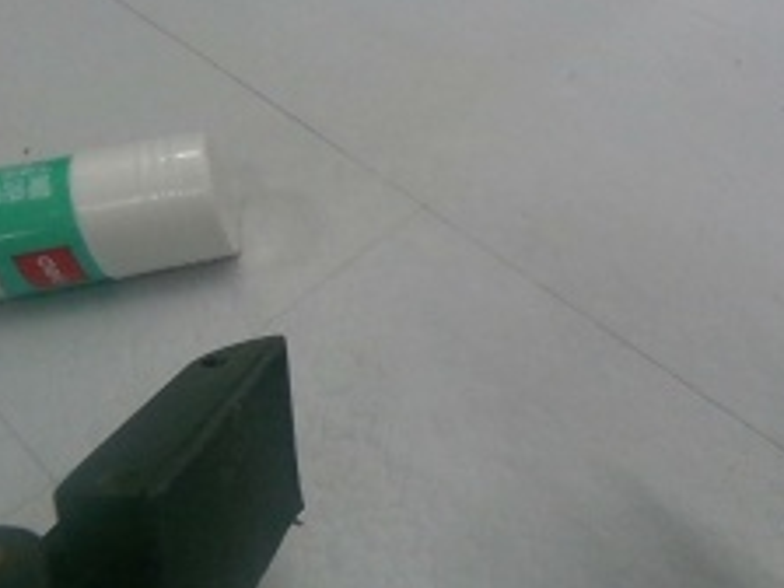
Moving sideways at a steady speed, the white cap located at [155, 215] would exit the picture slowest by heading which way, right or left?

right

Is the claim 'the white cap located at [155, 215] is not on the right side of the photo' correct?

yes

